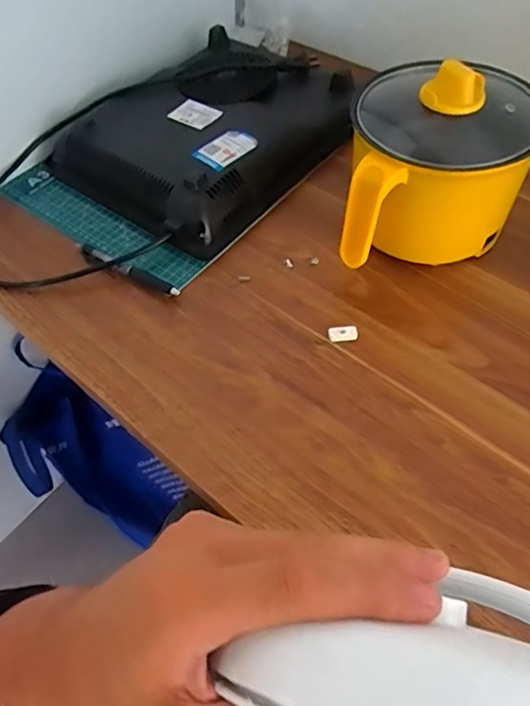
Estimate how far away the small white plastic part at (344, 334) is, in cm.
49.1
